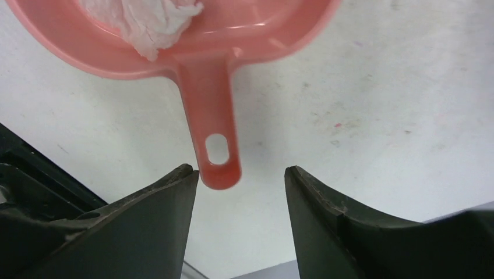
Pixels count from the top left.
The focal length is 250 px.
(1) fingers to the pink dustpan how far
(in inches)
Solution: 3.1
